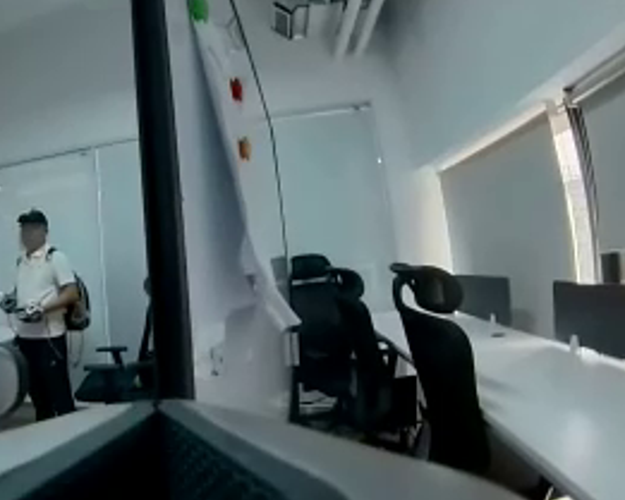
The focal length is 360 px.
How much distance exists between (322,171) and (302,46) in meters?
1.044

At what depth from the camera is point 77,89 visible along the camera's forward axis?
247.9 centimetres

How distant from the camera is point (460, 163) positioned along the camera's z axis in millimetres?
2543

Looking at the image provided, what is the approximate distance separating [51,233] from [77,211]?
0.326 metres

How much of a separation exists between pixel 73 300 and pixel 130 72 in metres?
1.987

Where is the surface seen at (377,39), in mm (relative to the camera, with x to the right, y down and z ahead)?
(625, -1670, 2870)

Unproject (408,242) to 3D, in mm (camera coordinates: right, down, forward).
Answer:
(720, -51, 2911)

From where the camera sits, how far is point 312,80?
282.6cm

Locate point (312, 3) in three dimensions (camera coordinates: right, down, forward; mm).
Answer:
(127, -1793, 2468)

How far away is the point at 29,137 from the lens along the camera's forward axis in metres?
2.432

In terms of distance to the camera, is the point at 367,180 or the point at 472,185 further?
the point at 367,180

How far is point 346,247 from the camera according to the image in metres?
2.865

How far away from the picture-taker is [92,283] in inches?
100.85

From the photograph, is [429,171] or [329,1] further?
[429,171]

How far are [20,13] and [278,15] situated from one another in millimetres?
2266

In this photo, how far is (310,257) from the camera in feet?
8.924

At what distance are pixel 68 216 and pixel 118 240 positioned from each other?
1.726ft

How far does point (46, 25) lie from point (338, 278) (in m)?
3.356

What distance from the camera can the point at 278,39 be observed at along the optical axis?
278.9 centimetres

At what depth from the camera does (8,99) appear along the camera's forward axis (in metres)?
2.369
